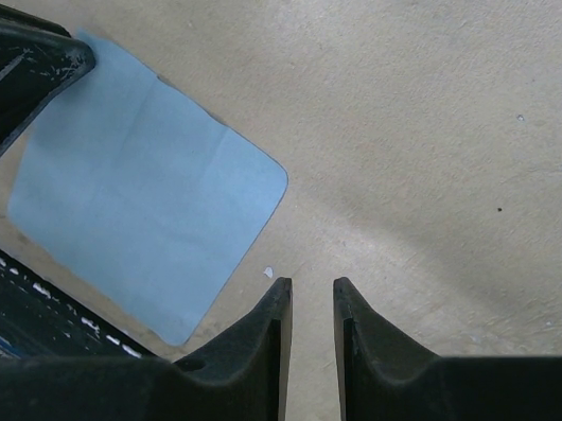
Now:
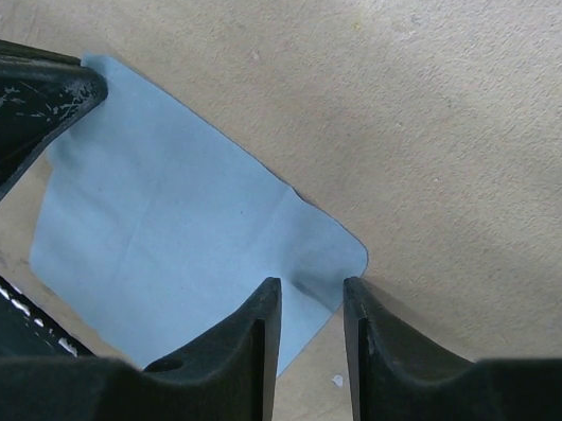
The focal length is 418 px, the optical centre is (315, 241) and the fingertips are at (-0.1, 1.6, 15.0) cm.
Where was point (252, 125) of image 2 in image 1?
[190, 75]
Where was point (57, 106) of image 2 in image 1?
[59, 68]
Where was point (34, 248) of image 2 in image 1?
[13, 199]
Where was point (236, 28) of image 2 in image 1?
[175, 4]
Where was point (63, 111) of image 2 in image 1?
[63, 73]
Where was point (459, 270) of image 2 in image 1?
[342, 165]
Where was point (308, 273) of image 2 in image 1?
[244, 192]
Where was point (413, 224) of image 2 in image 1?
[307, 134]
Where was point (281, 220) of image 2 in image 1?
[219, 149]
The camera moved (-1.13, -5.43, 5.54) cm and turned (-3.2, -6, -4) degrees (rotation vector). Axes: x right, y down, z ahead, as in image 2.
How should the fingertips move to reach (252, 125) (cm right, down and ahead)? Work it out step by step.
Match in image 1: (190, 75)
Lens distortion: small
Without the rotation = (190, 75) rotated by (3.2, 6, 4) degrees = (247, 45)
Parallax in y = 45 − 125 = -80 px
Pixels from centre = 45 − 241 = -196 px
Depth = (focal length × move down − pixels from centre × move ahead) / parallax = (418 × (-5.43) − (-196) × 5.54) / (-80) = (-2269.74 − (-1085.84)) / (-80) = -1183.9 / (-80) = 14.8 cm
Right of the camera = (x − centre x) × depth / focal length = (252 − 315) × 14.8 / 418 = -2.2 cm
Down from the camera = (y − centre y) × depth / focal length = (125 − 241) × 14.8 / 418 = -4.1 cm
Offset = (right, down, depth) − fingertips = (-2.2, -4.1, 14.8) − (-0.1, 1.6, 15.0) = (-2.1, -5.7, -0.2) cm
Between the fingers? no
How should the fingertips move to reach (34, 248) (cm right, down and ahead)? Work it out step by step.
Match in image 1: (13, 199)
Lens distortion: small
Without the rotation = (13, 199) rotated by (3.2, 6, 4) degrees = (77, 160)
Parallax in y = 160 − 248 = -88 px
Pixels from centre = 160 − 241 = -81 px
Depth = (focal length × move down − pixels from centre × move ahead) / parallax = (418 × (-5.43) − (-81) × 5.54) / (-88) = (-2269.74 − (-448.74)) / (-88) = -1821 / (-88) = 20.7 cm
Right of the camera ≈ -14.1 cm
Down from the camera ≈ 0.4 cm
Offset = (right, down, depth) − fingertips = (-14.1, 0.4, 20.7) − (-0.1, 1.6, 15.0) = (-14.0, -1.2, 5.7) cm
Between the fingers? no
